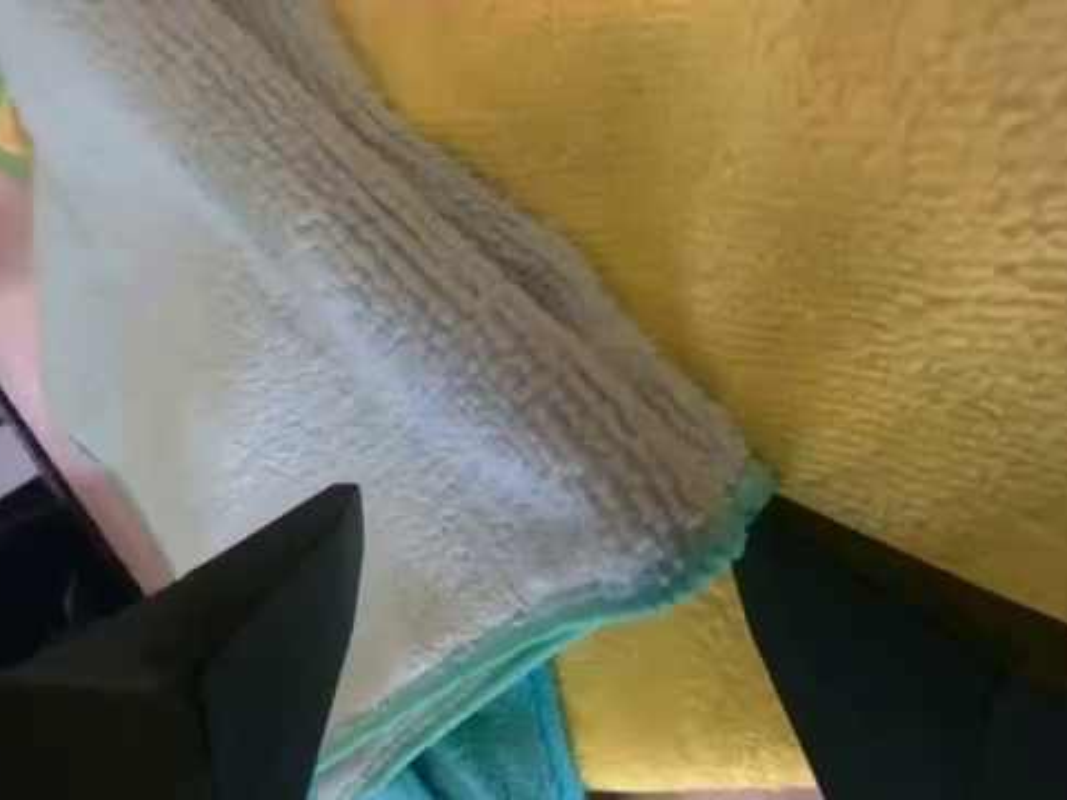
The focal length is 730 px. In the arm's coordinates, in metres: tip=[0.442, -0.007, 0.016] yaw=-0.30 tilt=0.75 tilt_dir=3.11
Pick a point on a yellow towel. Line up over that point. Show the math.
Yellow towel: at (874, 190)
Spot straight below the gripper: (562, 517)
Error right in the image: about 0.028 m
Error up in the image: about 0.052 m
Image right, in the arm's axes = (cos(yaw), sin(yaw)) = (cos(-0.30), sin(-0.30)) = (0.955, -0.296)
Image up, in the arm's axes = (-sin(yaw), cos(yaw)) = (0.296, 0.955)
Move = error right * image right + error up * image up = 0.028 * (0.955, -0.296) + 0.052 * (0.296, 0.955) = (0.042, 0.041) m
Goal = tip + move = (0.442, -0.007) + (0.042, 0.041) = (0.484, 0.034) m
Distance to move = sqrt(0.042^2 + 0.041^2) = 0.059 m
Lined up to begin with (within 0.02 m)? 0.059 >= 0.02, so no
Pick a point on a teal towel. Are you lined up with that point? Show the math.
Teal towel: at (503, 758)
Spot straight below the gripper: (562, 517)
Error right in the image: about -0.019 m
Error up in the image: about -0.093 m
Image right, in the arm's axes = (cos(yaw), sin(yaw)) = (cos(-0.30), sin(-0.30)) = (0.955, -0.296)
Image up, in the arm's axes = (-sin(yaw), cos(yaw)) = (0.296, 0.955)
Move = error right * image right + error up * image up = -0.019 * (0.955, -0.296) + (-0.093) * (0.296, 0.955) = (-0.046, -0.083) m
Goal = tip + move = (0.442, -0.007) + (-0.046, -0.083) = (0.396, -0.090) m
Distance to move = sqrt((-0.046)^2 + (-0.083)^2) = 0.095 m
Lined up (within 0.02 m)? 0.095 >= 0.02, so no
